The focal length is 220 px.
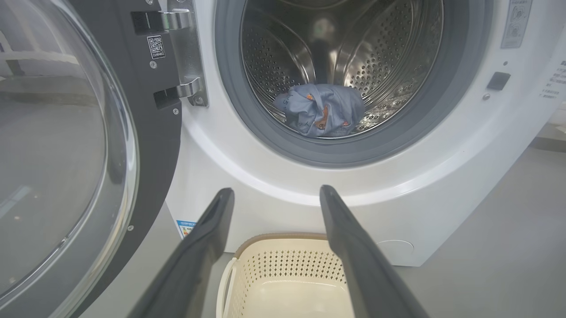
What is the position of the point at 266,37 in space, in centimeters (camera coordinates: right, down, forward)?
(-4.5, -28.0, 52.5)

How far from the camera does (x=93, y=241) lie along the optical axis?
0.497ft

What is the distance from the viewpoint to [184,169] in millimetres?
350

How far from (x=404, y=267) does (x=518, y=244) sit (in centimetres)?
36.2

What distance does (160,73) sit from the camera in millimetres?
218

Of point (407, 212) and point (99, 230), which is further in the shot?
point (407, 212)

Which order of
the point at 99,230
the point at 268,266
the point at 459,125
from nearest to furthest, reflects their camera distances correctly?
1. the point at 99,230
2. the point at 459,125
3. the point at 268,266

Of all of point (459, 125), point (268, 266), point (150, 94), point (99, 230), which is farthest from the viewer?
point (268, 266)

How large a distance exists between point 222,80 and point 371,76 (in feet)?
1.49

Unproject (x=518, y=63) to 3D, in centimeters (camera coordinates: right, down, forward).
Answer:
(27.8, -10.6, 24.3)

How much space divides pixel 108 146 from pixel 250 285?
0.40 metres

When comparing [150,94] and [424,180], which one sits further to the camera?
[424,180]

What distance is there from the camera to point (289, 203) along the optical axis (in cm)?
38.0

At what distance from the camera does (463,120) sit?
291 millimetres

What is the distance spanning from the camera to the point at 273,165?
1.167 ft

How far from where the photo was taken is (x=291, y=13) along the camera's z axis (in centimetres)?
51.5

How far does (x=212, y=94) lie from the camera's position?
290mm

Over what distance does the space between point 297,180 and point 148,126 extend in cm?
23.5

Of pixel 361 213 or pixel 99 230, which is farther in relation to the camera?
pixel 361 213

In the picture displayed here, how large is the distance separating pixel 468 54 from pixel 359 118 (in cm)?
18.5

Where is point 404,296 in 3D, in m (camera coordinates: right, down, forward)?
(0.030, 0.036, 0.053)

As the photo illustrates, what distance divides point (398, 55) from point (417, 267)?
20.66 inches

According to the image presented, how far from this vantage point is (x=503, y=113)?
0.27m
